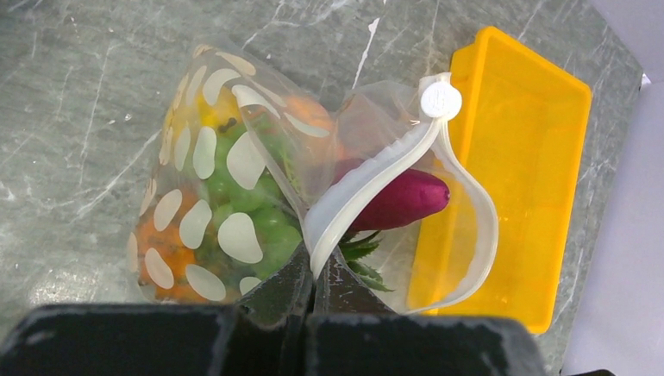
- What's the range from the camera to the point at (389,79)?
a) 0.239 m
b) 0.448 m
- b)
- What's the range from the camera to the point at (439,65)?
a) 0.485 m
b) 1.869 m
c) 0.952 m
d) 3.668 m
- a)
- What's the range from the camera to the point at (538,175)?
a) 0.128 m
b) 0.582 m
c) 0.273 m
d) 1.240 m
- b)
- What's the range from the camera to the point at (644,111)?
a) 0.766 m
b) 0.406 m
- a)
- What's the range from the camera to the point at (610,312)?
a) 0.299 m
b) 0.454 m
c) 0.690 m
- c)
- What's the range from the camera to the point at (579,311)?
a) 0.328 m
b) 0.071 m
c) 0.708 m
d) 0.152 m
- c)
